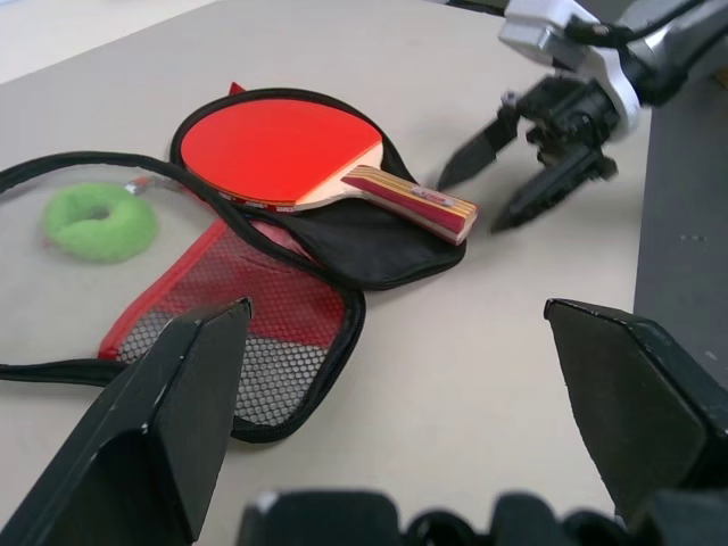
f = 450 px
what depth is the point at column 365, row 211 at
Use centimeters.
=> 32.5
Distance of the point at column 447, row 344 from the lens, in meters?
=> 0.271
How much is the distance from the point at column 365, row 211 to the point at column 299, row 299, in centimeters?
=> 9.5
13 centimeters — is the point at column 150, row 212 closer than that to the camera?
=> No
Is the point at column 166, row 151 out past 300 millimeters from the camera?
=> Yes
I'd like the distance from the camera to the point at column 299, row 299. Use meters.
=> 0.264
